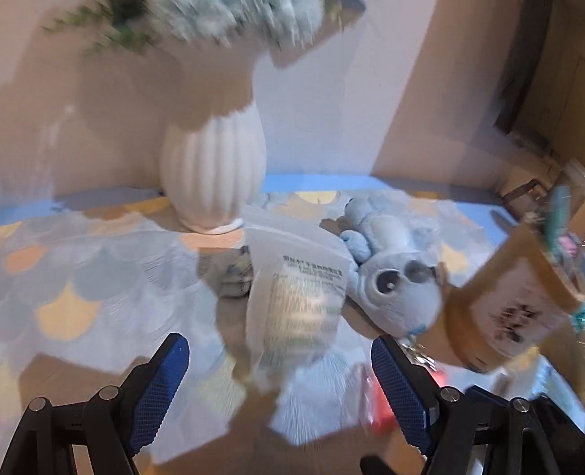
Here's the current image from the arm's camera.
Checking the pouch at [380, 403] against the spot at pixel [499, 182], the farther from the camera turns out to be the spot at pixel [499, 182].
The camera is separated from the white printed packet at [299, 290] by 149 mm.
Relative to the camera, the scallop-patterned cloth at [56, 277] sits at a depth of 164 mm.
Along the camera's viewing axis, the spot at pixel [65, 319] is 146 mm out.
Between the white ribbed vase at [213, 169] and the spot at pixel [109, 435], the one closer to the camera is the spot at pixel [109, 435].
The pouch at [380, 403] and the white printed packet at [299, 290] sit about 103 mm from each other.
